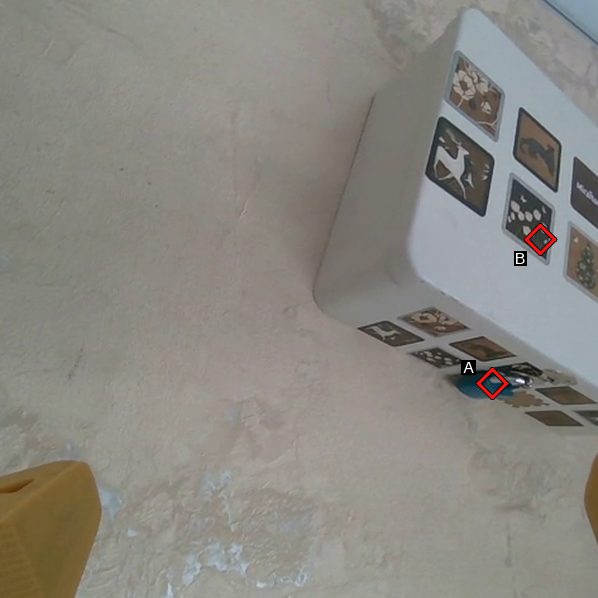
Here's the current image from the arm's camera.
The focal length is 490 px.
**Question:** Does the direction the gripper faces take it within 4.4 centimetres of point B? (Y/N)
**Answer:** N

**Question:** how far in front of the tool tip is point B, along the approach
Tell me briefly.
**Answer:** The remaining forward travel before the fingers are even with point B is 17.8 centimetres.

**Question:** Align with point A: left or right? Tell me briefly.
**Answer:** With respect to the fingers, point A is located on the right.

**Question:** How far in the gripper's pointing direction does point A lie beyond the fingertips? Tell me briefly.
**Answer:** To be level with point A, the gripper must still advance 17.0 centimetres.

